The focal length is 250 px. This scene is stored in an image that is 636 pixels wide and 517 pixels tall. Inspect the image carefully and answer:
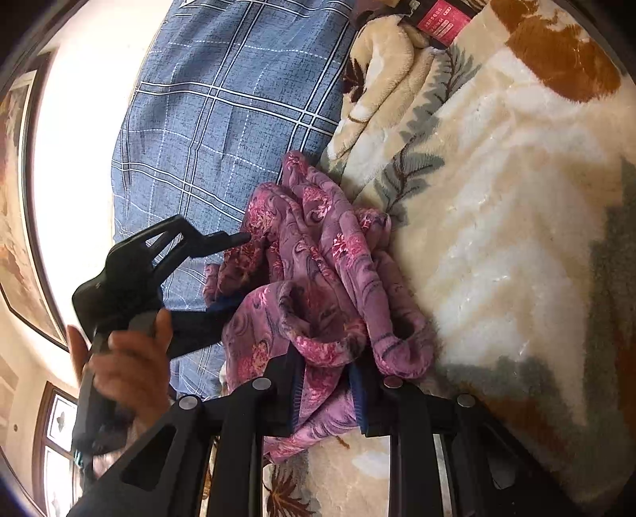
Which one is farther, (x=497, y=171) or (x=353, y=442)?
(x=353, y=442)

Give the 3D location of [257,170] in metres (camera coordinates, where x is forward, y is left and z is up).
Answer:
(0.281, 0.079, 0.125)

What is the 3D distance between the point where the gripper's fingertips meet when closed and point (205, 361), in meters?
0.51

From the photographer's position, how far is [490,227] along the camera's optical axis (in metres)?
0.08

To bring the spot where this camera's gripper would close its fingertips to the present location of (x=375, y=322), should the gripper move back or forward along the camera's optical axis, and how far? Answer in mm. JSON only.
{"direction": "back", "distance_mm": 39}

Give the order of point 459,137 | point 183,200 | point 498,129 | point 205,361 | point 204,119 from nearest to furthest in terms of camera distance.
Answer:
point 498,129, point 459,137, point 204,119, point 183,200, point 205,361

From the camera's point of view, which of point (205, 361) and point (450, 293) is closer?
point (450, 293)

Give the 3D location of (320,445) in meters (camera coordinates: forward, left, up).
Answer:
(0.144, 0.000, -0.125)

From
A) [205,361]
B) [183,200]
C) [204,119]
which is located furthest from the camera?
[205,361]

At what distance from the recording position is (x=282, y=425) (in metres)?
0.07

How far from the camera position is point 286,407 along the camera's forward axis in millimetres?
70

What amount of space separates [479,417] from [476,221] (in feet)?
0.24

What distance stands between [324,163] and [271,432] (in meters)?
0.24

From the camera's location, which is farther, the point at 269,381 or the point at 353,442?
the point at 353,442

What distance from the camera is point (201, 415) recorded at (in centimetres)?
6.0

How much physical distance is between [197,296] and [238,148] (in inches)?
10.84

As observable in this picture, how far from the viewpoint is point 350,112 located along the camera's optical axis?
0.19 meters

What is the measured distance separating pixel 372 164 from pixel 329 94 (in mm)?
118

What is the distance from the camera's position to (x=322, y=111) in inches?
9.00

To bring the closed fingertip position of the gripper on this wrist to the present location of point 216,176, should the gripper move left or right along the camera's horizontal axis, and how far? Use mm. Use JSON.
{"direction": "left", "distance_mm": 145}

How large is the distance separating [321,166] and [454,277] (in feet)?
0.65

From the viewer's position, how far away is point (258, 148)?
266 millimetres

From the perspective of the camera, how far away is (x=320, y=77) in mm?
208

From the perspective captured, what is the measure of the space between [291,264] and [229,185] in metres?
0.22

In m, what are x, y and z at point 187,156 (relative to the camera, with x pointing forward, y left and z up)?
(0.287, 0.193, 0.165)

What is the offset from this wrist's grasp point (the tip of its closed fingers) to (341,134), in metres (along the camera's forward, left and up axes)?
(0.083, -0.019, 0.169)

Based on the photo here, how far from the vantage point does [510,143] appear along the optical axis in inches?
2.71
